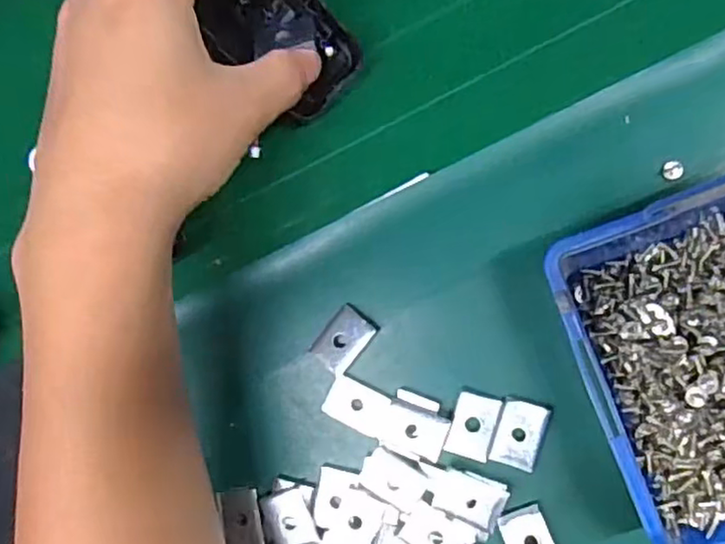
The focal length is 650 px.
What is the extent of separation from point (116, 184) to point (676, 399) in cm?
20.7

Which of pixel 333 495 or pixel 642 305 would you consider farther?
pixel 333 495

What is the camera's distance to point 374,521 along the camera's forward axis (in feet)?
0.91

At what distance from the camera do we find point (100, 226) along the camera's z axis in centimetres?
20.2

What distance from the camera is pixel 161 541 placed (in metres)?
0.21

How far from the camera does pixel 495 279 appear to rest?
0.945ft

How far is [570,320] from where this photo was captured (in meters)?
0.22

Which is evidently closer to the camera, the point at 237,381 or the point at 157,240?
the point at 157,240

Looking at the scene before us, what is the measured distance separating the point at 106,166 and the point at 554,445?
21.0 centimetres

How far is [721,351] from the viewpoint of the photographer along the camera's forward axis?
23.6cm

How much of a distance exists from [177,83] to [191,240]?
99 mm

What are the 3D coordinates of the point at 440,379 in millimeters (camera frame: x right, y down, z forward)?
(35, 49, 287)

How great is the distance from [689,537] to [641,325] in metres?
0.08

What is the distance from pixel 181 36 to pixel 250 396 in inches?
6.15

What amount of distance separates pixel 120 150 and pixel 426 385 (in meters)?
0.16

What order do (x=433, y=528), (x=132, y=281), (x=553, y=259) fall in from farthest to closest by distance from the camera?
(x=433, y=528)
(x=553, y=259)
(x=132, y=281)

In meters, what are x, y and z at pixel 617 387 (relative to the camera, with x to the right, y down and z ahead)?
(0.093, 0.043, 0.235)

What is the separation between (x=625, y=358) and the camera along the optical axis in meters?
0.24

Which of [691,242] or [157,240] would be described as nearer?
[157,240]

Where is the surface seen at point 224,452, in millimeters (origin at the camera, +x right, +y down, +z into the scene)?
(-66, 87, 300)

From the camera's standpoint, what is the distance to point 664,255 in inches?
10.04

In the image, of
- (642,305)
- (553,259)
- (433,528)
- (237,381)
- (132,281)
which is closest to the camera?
(132,281)

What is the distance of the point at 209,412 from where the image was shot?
0.30 m
